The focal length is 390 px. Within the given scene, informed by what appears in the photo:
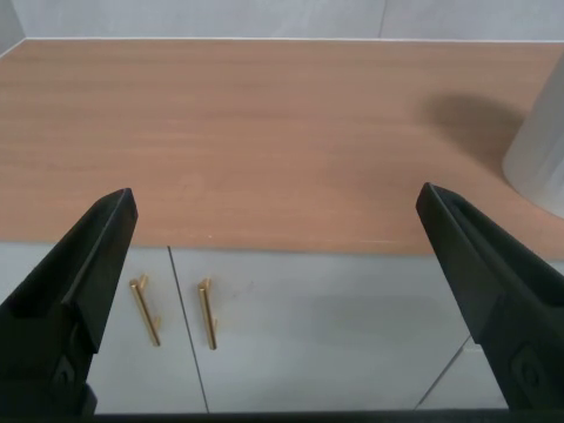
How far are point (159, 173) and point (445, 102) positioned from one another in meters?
0.481

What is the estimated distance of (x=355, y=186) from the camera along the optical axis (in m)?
0.468

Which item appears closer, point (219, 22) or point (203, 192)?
point (203, 192)

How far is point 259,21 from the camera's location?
819 mm

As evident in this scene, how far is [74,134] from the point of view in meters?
0.522

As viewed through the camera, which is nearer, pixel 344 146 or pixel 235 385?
pixel 344 146

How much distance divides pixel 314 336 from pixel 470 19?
2.420 ft

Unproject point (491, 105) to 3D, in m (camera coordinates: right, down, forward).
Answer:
(0.338, -0.172, 0.649)

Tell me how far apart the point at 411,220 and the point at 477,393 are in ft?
1.689

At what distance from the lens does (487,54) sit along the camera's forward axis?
83.7 centimetres

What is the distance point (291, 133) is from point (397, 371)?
44.4 cm

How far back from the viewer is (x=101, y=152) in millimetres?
493

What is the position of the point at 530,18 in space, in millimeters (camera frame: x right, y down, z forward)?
(519, -406, 847)

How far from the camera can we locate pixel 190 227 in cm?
39.8

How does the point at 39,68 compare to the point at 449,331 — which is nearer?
the point at 449,331

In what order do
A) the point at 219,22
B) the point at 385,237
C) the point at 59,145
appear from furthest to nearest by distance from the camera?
the point at 219,22 → the point at 59,145 → the point at 385,237

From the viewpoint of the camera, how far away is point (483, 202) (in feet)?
1.506

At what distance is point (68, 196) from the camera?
42.4 centimetres

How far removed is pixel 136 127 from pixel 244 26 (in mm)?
416

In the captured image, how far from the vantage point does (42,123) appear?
1.771ft

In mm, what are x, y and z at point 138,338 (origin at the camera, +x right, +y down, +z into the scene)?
(-222, 197, 572)

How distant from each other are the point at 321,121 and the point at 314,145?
0.067 meters

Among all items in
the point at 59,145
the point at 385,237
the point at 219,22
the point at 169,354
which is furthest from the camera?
the point at 219,22
